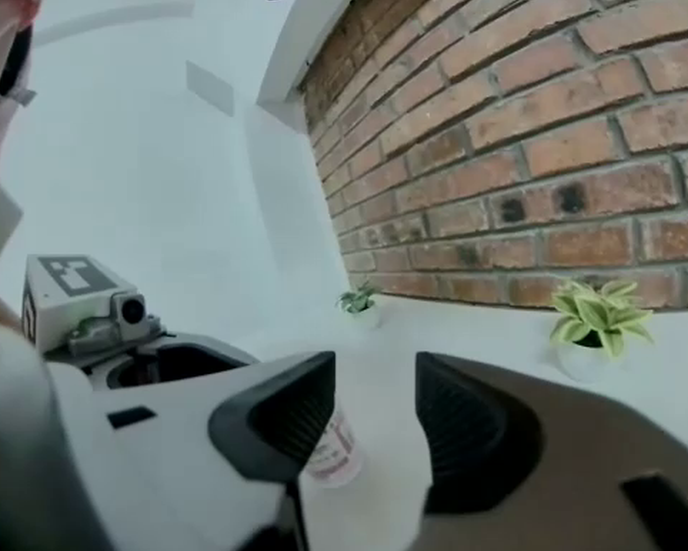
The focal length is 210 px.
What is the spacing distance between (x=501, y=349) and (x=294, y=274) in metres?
0.537

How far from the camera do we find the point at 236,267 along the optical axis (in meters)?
0.682

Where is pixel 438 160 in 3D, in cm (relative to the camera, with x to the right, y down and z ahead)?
(14.9, -18.2, 28.8)

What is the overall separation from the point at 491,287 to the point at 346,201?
1.346 ft

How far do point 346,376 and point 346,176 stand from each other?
1.486ft

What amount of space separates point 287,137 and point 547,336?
2.536ft

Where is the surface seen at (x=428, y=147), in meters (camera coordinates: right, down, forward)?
(0.136, -0.208, 0.294)

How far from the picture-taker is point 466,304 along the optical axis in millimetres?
340

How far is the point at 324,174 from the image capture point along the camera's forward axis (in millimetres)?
601

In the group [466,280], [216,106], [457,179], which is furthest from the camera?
[216,106]

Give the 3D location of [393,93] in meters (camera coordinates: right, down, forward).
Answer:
(0.083, -0.335, 0.306)

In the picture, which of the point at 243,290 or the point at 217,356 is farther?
the point at 243,290

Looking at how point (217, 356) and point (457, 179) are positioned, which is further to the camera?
point (457, 179)

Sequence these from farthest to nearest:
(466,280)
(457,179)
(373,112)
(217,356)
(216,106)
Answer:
1. (216,106)
2. (373,112)
3. (466,280)
4. (457,179)
5. (217,356)

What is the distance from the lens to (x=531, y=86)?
0.442 ft

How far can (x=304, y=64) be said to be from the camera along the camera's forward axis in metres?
0.449

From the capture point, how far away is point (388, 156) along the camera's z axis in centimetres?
37.3

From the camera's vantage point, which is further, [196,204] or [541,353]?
[196,204]

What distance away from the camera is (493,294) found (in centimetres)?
28.9

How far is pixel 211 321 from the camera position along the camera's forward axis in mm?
652

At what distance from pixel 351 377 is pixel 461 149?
0.353m

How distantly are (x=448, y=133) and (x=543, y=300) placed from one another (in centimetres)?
28.2

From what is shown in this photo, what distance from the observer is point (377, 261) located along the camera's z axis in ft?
1.702
